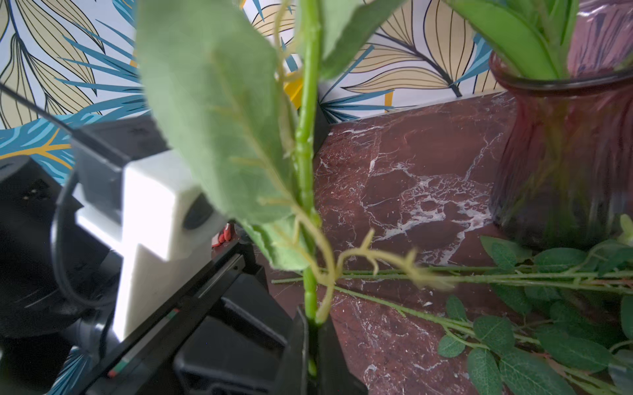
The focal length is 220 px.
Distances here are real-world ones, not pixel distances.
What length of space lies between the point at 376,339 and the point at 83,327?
298 mm

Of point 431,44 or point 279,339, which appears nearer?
point 279,339

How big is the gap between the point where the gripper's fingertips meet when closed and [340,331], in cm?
27.2

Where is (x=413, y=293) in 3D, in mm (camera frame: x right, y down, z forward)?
(141, 128, 305)

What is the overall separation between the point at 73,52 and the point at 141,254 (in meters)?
0.73

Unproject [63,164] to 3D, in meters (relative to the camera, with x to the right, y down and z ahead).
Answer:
(-0.565, -0.062, 0.507)

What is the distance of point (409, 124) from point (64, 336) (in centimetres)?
56.7

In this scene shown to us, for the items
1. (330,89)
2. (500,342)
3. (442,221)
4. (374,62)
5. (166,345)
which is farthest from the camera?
(330,89)

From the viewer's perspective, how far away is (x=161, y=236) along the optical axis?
71 mm

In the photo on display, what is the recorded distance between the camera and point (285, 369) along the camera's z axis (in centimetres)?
6.4

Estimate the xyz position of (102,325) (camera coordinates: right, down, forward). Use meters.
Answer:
(-0.113, 0.067, 0.120)

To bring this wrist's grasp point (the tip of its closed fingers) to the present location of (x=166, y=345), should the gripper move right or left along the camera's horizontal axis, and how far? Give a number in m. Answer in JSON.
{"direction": "left", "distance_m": 0.061}

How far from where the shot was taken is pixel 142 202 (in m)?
0.07

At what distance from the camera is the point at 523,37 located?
0.502 ft

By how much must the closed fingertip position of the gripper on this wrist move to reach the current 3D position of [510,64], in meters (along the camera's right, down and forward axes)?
(0.147, -0.140, 0.068)

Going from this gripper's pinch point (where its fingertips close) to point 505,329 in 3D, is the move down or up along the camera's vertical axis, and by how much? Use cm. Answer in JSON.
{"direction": "down", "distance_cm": 6.6}

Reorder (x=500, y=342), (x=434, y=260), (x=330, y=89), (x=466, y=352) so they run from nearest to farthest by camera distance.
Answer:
(x=500, y=342) < (x=466, y=352) < (x=434, y=260) < (x=330, y=89)

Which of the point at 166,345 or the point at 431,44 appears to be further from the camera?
the point at 431,44

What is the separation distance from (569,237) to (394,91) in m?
0.43

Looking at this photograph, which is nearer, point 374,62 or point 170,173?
point 170,173

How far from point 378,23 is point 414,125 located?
48.7 cm

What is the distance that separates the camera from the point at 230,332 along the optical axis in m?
0.10

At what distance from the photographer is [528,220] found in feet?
0.78

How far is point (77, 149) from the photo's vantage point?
6.6 centimetres

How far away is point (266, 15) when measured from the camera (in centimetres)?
54.2

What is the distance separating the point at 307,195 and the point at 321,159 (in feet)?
1.78

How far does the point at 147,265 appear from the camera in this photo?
0.09 meters
